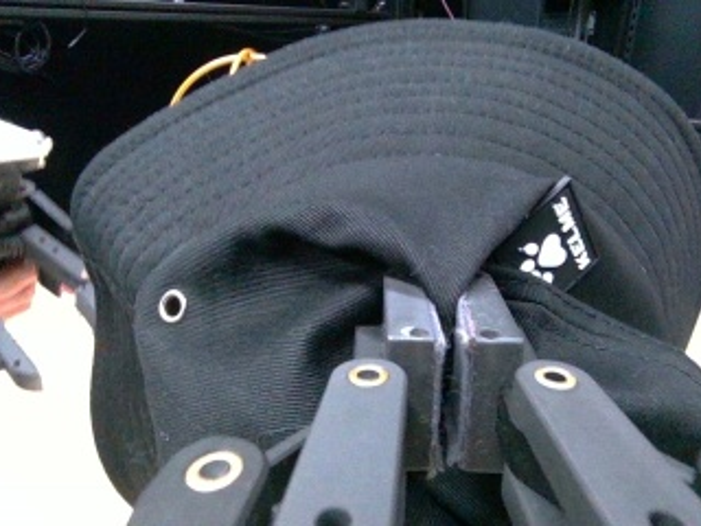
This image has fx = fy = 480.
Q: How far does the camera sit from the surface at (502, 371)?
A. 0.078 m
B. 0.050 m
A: A
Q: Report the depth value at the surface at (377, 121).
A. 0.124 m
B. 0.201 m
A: A
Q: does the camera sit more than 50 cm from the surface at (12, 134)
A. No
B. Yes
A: A
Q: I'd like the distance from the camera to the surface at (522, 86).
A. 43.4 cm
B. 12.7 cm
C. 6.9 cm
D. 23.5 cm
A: B
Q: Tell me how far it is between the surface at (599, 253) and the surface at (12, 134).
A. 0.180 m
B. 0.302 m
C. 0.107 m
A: B
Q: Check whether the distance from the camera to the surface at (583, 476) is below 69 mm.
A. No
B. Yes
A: B
